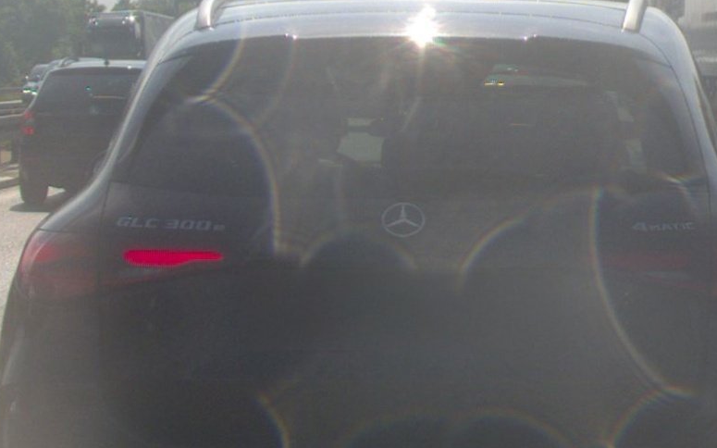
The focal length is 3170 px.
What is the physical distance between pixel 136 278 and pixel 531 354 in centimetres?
82

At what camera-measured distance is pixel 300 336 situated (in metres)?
6.44

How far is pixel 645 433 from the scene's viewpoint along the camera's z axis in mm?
6265

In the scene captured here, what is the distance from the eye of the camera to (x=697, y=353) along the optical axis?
20.7ft

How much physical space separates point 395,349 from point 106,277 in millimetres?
595

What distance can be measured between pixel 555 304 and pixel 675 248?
299mm

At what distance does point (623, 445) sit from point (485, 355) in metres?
0.33

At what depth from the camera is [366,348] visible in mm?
6296

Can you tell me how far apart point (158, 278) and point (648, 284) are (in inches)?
38.9

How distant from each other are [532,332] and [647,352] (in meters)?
0.24

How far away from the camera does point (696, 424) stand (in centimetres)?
628

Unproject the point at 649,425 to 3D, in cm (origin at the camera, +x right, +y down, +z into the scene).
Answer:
(58, 40, 632)

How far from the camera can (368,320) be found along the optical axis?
633cm

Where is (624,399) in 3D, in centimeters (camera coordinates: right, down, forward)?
(53, 35, 632)

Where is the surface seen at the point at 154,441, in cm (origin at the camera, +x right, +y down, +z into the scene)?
(-40, 43, 633)

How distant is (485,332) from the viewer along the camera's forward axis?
6334mm

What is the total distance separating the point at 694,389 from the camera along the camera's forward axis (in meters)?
6.32

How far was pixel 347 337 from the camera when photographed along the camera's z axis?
6.45m
